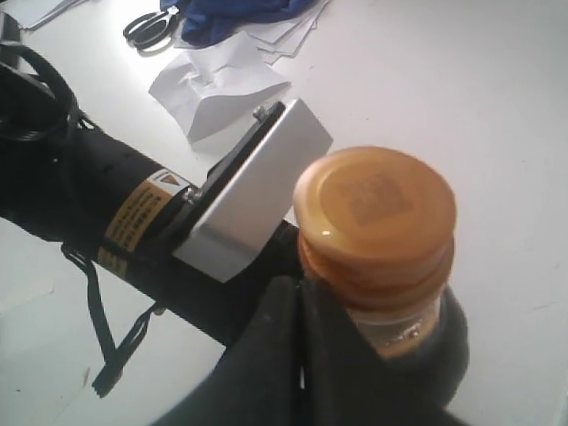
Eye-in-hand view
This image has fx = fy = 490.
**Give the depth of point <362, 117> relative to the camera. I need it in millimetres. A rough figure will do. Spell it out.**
Four hundred seventy-six millimetres

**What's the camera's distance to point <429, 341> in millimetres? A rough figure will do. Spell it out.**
One hundred sixty-five millimetres

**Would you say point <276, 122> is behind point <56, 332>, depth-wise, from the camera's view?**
No

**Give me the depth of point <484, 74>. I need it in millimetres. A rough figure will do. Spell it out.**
Four hundred seventy-nine millimetres

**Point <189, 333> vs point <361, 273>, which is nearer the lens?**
Point <361, 273>

